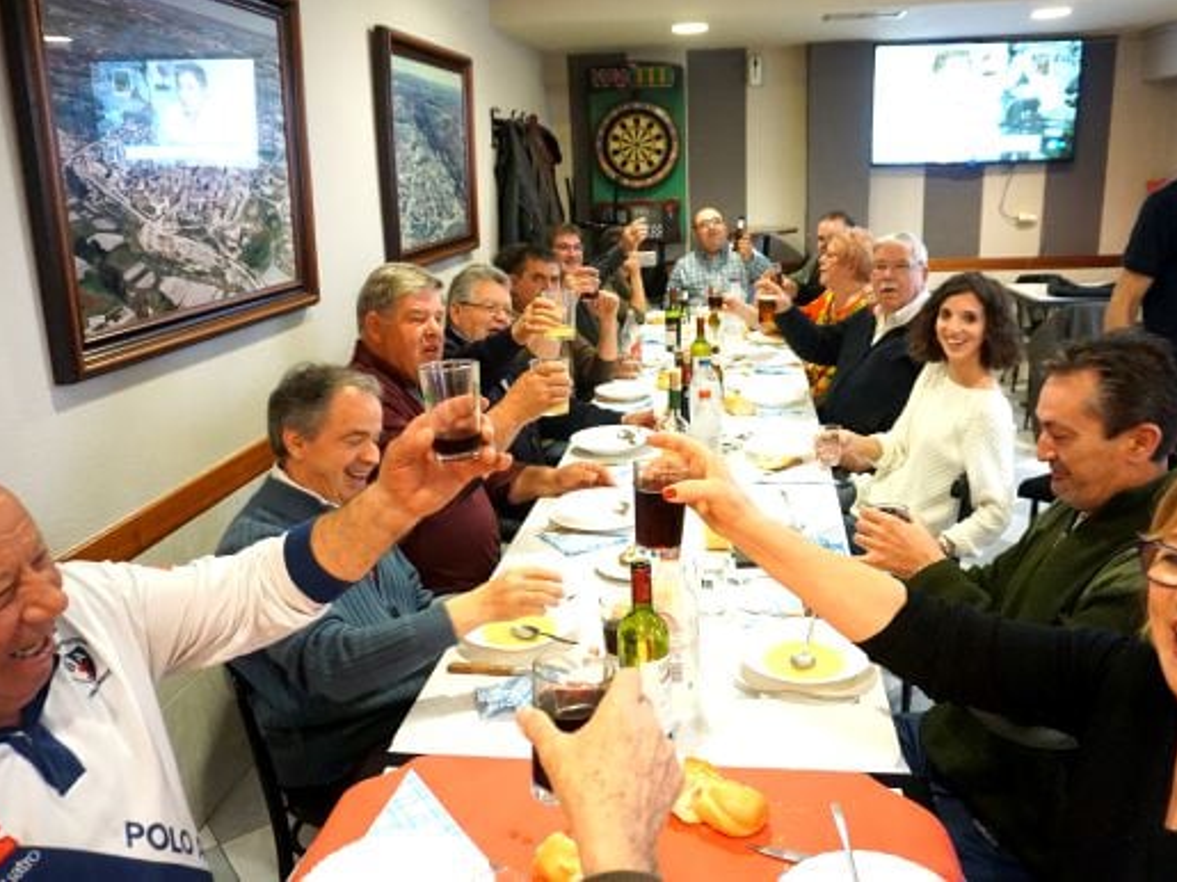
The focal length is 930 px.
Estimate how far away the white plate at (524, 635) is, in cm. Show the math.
Opposite edges: (463, 640), (556, 626)
True size parallel to the image plane ≈ 16.7 cm
Size in pixels = √((556 − 463)² + (640 − 626)²) = 94 px
Depth = focal length × true size / size in pixels = 930 × 16.7 / 94 = 165.2 cm
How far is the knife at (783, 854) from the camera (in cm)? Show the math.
Opposite edges: (753, 847), (805, 858)
True size parallel to the image plane ≈ 6.5 cm
Size in pixels = √((805 − 753)² + (858 − 847)²) = 53 px
Depth = focal length × true size / size in pixels = 930 × 6.5 / 53 = 114.1 cm
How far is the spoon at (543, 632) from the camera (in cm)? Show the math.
Opposite edges: (511, 635), (577, 640)
True size parallel to the image plane ≈ 11.8 cm
Size in pixels = √((577 − 511)² + (640 − 635)²) = 66 px
Depth = focal length × true size / size in pixels = 930 × 11.8 / 66 = 166.3 cm
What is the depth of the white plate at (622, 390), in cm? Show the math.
Opposite edges: (594, 392), (651, 388)
True size parallel to the image plane ≈ 23.6 cm
Size in pixels = √((651 − 594)² + (392 − 388)²) = 57 px
Depth = focal length × true size / size in pixels = 930 × 23.6 / 57 = 385.1 cm
